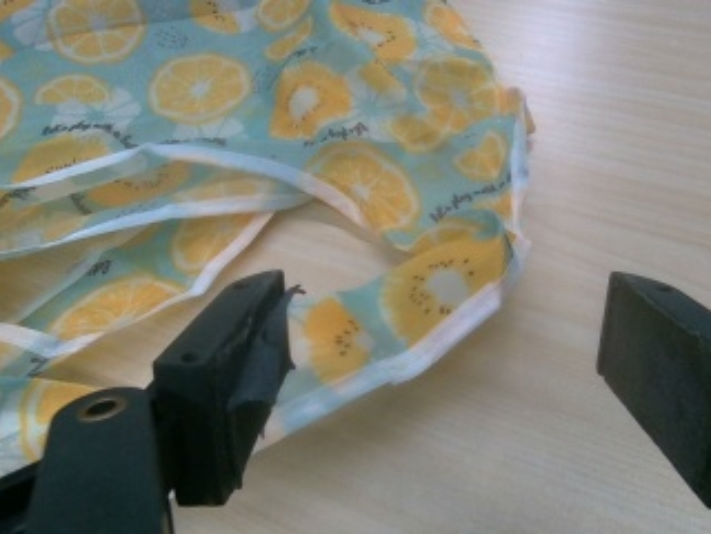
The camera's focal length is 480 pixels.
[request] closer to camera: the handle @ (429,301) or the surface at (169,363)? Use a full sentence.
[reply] Checking the handle @ (429,301) against the surface at (169,363), the one with less depth is the surface at (169,363).
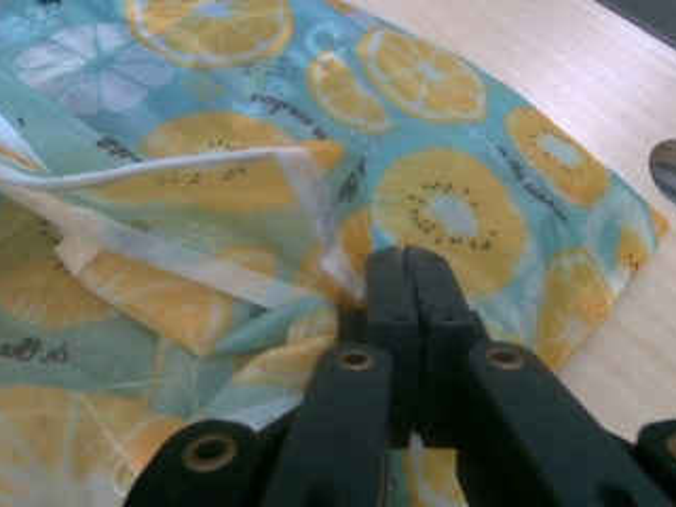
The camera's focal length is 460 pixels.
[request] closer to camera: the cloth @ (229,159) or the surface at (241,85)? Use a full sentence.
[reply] Checking the cloth @ (229,159) against the surface at (241,85), the one with less depth is the cloth @ (229,159).
